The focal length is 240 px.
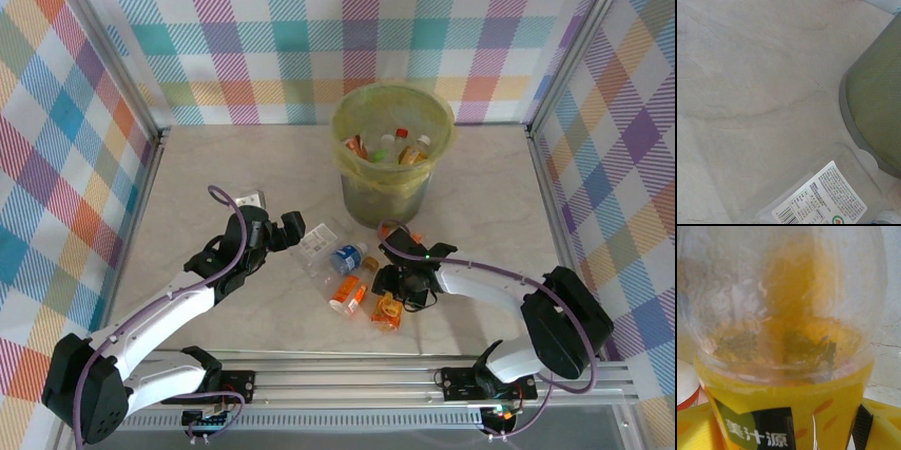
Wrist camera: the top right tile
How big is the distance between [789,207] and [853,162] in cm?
9.1

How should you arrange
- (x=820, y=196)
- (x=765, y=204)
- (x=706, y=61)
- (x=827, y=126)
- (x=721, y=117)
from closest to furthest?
(x=820, y=196) → (x=765, y=204) → (x=721, y=117) → (x=706, y=61) → (x=827, y=126)

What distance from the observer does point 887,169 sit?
32.7 centimetres

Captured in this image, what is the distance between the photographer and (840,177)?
24.0 centimetres

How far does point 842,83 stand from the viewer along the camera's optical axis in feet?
1.22

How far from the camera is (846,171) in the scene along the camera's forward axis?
24.6 centimetres

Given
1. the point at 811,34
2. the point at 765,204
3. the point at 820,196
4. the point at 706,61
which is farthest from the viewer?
the point at 811,34

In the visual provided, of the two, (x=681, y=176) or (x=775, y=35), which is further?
(x=775, y=35)

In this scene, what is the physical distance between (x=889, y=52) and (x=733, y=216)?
0.817ft

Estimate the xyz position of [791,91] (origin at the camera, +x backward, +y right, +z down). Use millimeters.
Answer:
(-331, 3, -28)

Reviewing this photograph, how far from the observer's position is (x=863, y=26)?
1.563 feet

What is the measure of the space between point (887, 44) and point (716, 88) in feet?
0.69

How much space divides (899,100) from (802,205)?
156 millimetres

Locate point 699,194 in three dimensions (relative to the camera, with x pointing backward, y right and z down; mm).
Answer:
(-227, -86, 80)

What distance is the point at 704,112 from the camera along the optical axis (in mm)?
267

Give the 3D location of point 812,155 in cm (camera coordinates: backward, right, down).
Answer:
(-29.8, 2.9, 5.4)

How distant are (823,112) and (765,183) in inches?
5.21

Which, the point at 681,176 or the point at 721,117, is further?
the point at 721,117

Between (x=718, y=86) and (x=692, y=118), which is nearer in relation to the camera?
(x=692, y=118)

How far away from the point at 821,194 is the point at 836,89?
0.615ft

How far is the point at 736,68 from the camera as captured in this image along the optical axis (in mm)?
311

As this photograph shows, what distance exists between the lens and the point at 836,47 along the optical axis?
1.349 ft

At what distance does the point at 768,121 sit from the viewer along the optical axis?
294 millimetres
